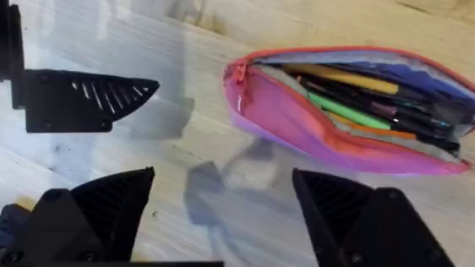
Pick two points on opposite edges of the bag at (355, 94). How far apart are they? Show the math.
Real span ~ 10.5 cm
Edge pixels: (349, 169), (359, 46)
Span in the image = sqrt((359 - 349)**2 + (169 - 46)**2) = 123 px
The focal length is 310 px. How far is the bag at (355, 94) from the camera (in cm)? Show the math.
Distance from the camera = focal length * real span / span in the image = 310 * 10.5 / 123 = 26.5 cm
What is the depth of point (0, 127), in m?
0.402
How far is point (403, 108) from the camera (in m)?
0.278
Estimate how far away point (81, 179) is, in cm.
38.2
